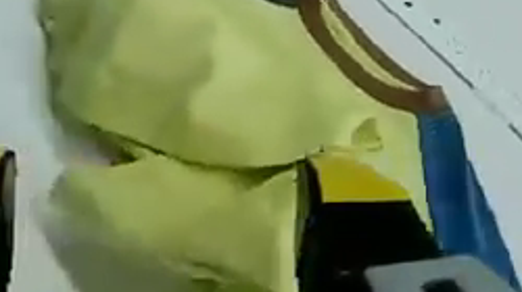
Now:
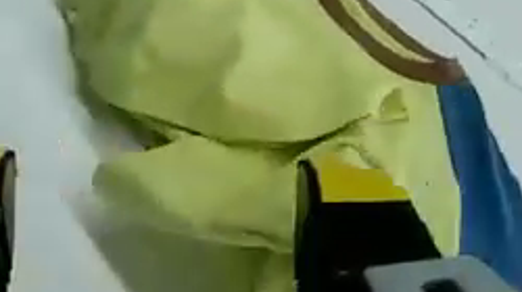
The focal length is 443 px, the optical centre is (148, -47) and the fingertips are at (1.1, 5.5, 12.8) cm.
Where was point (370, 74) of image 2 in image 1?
[345, 101]
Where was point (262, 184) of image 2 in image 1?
[227, 206]
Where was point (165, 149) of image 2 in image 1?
[130, 166]
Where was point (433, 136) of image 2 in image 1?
[408, 166]
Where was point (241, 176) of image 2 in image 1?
[205, 197]
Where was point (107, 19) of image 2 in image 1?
[79, 32]
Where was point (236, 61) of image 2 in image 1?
[206, 81]
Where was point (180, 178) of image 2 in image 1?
[139, 198]
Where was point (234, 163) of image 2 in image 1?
[198, 185]
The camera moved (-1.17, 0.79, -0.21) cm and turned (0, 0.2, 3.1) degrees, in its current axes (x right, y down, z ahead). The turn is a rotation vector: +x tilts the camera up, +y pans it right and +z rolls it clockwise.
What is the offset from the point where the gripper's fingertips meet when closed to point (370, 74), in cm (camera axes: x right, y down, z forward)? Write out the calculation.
Match in image 1: (345, 101)
Lens distortion: too large to triangulate
Estimated depth ~ 20.2 cm
Right of the camera ~ 11.4 cm
Down from the camera ~ 6.2 cm
From the fingertips = (right, down, depth) - fingertips = (11.4, 6.2, 20.2) - (1.1, 5.5, 12.8) = (10.3, 0.7, 7.4) cm
Is that point where the fingertips would close? no
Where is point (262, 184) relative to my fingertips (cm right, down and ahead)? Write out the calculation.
Match in image 1: (227, 206)
Lens distortion: too large to triangulate
Estimated depth ~ 15.7 cm
Right of the camera ~ 4.6 cm
Down from the camera ~ 9.3 cm
From the fingertips = (right, down, depth) - fingertips = (4.6, 9.3, 15.7) - (1.1, 5.5, 12.8) = (3.5, 3.8, 2.9) cm
Is that point where the fingertips would close? no
